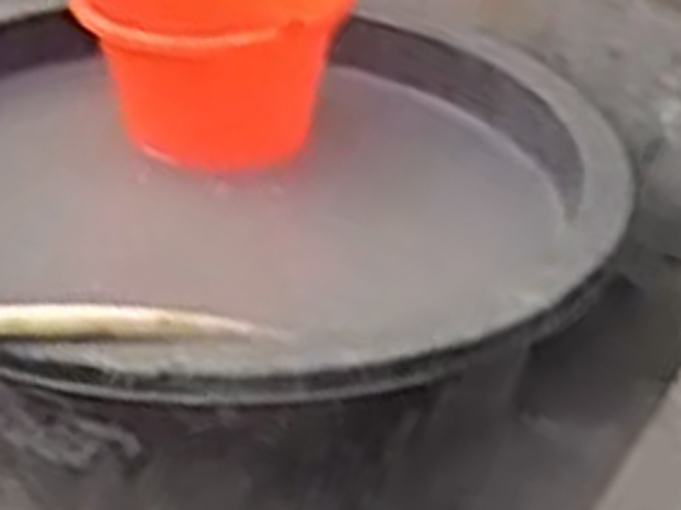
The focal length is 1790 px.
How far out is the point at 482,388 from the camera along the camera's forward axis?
1.477 meters

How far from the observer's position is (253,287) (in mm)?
1424

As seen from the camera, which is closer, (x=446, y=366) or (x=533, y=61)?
(x=446, y=366)

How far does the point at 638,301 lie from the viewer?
1.566m

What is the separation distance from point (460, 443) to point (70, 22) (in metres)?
0.505

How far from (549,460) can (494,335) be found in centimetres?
36.7

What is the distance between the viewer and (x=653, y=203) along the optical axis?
5.403 ft

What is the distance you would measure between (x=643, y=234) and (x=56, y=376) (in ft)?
2.160

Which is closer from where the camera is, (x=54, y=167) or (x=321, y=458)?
(x=321, y=458)

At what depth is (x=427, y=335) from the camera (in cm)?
123.1

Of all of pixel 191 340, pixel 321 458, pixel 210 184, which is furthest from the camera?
pixel 210 184

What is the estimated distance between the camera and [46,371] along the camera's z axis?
1.214m

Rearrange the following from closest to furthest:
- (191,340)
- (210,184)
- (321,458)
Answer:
(191,340) → (321,458) → (210,184)

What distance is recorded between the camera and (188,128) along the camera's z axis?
156.7 cm

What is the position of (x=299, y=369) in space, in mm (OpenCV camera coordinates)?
(-27, 76, 1196)

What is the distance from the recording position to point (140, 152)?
150.6cm

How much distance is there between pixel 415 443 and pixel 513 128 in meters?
0.354

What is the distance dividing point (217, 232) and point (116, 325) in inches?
10.88

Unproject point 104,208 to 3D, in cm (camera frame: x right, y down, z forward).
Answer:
(-20.0, -4.0, 151.9)

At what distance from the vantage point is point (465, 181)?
60.94 inches

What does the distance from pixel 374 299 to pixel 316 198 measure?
21.6 centimetres

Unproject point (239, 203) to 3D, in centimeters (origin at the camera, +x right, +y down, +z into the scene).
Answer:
(-8.3, -4.3, 147.3)

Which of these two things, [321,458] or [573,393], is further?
[573,393]
